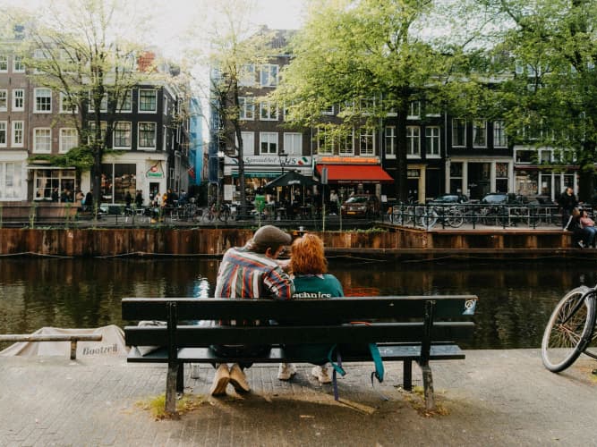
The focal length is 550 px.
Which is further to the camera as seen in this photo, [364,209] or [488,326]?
[364,209]

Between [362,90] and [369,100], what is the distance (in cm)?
232

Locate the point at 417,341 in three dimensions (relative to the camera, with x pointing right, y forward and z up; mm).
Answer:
(895, 4142, -884)

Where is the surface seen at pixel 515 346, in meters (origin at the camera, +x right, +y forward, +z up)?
(3.61, 9.19, -2.05)

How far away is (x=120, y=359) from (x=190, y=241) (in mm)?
16711

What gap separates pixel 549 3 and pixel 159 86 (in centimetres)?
2745

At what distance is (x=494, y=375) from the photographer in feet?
16.2

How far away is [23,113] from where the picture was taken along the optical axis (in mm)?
42239

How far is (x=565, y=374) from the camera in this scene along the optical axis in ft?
16.3

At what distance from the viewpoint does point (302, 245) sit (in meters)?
4.22

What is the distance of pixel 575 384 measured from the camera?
4.67m

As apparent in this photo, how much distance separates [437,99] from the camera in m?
27.1

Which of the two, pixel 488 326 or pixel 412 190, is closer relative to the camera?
pixel 488 326

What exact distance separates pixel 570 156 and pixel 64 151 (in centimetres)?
3436

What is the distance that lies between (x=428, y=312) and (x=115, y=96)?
1346 inches

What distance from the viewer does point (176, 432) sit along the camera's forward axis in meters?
3.62

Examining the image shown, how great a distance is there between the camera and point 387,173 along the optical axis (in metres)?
39.8

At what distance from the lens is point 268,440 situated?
11.5ft

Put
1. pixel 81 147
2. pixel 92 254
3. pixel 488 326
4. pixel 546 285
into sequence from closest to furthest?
pixel 488 326
pixel 546 285
pixel 92 254
pixel 81 147

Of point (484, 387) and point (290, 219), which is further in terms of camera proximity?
point (290, 219)

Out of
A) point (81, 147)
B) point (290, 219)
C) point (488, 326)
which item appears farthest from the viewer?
point (81, 147)

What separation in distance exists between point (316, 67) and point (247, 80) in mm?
16157

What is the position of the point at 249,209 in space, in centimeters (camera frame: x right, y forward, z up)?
(-305, 3413, 86)
